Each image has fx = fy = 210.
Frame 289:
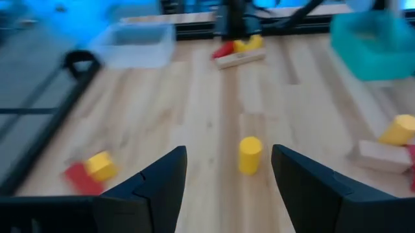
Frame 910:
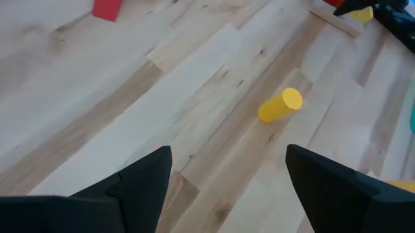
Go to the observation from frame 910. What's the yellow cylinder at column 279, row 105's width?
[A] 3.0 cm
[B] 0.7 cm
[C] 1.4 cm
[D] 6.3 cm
A
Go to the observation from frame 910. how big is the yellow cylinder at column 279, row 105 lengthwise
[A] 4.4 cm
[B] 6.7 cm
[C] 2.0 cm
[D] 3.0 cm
B
